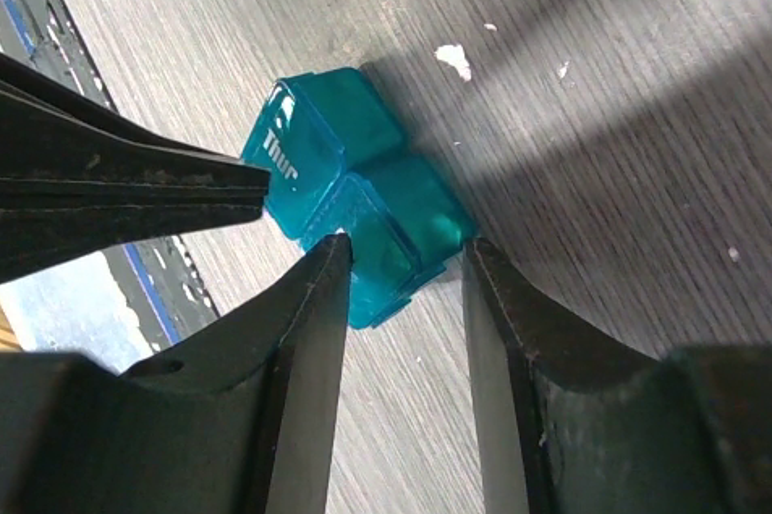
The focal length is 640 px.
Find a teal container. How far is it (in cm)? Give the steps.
Pixel: (347, 170)
Opposite edges: (276, 85), (422, 285)
Size in pixels = √((422 - 276)² + (285 - 85)²) = 248 px
Physical size ≈ 5.7 cm
Distance = focal length · physical size / size in pixels = 640 · 5.7 / 248 = 14.7 cm
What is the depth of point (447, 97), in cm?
14.5
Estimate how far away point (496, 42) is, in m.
0.13
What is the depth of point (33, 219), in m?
0.11
